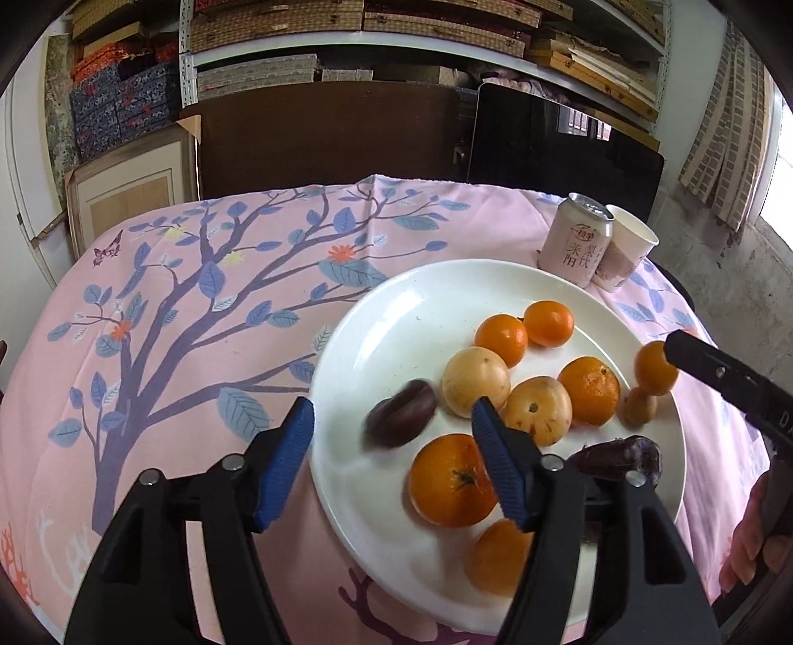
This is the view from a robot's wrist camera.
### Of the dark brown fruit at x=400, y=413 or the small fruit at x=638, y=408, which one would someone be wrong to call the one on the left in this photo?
The small fruit.

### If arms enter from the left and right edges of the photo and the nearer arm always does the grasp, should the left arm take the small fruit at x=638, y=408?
No.

